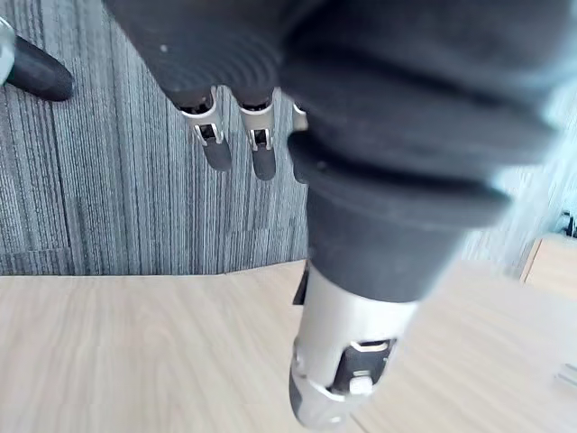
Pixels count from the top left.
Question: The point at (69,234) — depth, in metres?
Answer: approximately 0.544 metres

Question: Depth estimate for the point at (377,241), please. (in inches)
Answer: approximately 2.4 inches

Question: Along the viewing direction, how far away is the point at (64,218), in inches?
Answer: approximately 20.9 inches

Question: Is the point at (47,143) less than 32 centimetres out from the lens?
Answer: no

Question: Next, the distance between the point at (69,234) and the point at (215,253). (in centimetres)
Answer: approximately 31.2 centimetres

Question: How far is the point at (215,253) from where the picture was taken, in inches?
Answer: approximately 29.4 inches

